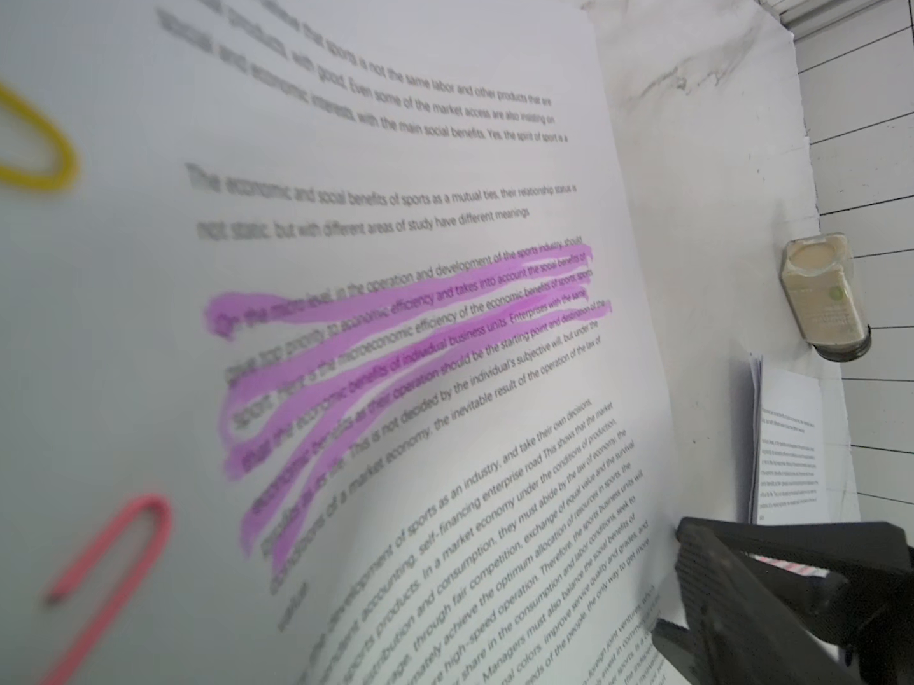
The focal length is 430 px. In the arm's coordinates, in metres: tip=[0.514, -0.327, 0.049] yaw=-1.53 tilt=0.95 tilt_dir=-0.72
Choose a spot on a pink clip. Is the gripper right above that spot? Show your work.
Pink clip: at (151, 530)
Going straight down, the gripper lands at: (436, 520)
Offset right in the image: about -0.060 m
Offset up in the image: about 0.010 m (measured in the arm's xy plane; from this camera angle, the point appears below the landing spot)
Image right, in the arm's axes = (cos(yaw), sin(yaw)) = (cos(-1.53), sin(-1.53)) = (0.041, -0.999)
Image up, in the arm's axes = (-sin(yaw), cos(yaw)) = (0.999, 0.041)
Move = offset right * image right + offset up * image up = -0.060 * (0.041, -0.999) + 0.010 * (0.999, 0.041) = (0.008, 0.060) m
Goal = tip + move = (0.514, -0.327) + (0.008, 0.060) = (0.522, -0.267) m
Distance to move = sqrt(0.008^2 + 0.060^2) = 0.061 m
Lined up (within 0.02 m)? 0.061 >= 0.02, so no
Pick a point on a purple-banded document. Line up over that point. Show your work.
Purple-banded document: at (396, 186)
Going straight down, the gripper lands at: (436, 520)
Offset right in the image: about -0.017 m
Offset up in the image: about 0.081 m
Image right, in the arm's axes = (cos(yaw), sin(yaw)) = (cos(-1.53), sin(-1.53)) = (0.041, -0.999)
Image up, in the arm's axes = (-sin(yaw), cos(yaw)) = (0.999, 0.041)
Move = offset right * image right + offset up * image up = -0.017 * (0.041, -0.999) + 0.081 * (0.999, 0.041) = (0.080, 0.020) m
Goal = tip + move = (0.514, -0.327) + (0.080, 0.020) = (0.594, -0.307) m
Distance to move = sqrt(0.080^2 + 0.020^2) = 0.082 m
Already lined up (within 0.02 m)? 0.082 >= 0.02, so no
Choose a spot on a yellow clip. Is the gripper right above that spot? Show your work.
Yellow clip: at (25, 112)
Going straight down, the gripper lands at: (436, 520)
Offset right in the image: about -0.081 m
Offset up in the image: about 0.073 m
Image right, in the arm's axes = (cos(yaw), sin(yaw)) = (cos(-1.53), sin(-1.53)) = (0.041, -0.999)
Image up, in the arm's axes = (-sin(yaw), cos(yaw)) = (0.999, 0.041)
Move = offset right * image right + offset up * image up = -0.081 * (0.041, -0.999) + 0.073 * (0.999, 0.041) = (0.070, 0.084) m
Goal = tip + move = (0.514, -0.327) + (0.070, 0.084) = (0.584, -0.243) m
Distance to move = sqrt(0.070^2 + 0.084^2) = 0.109 m
Lined up (within 0.02 m)? 0.109 >= 0.02, so no
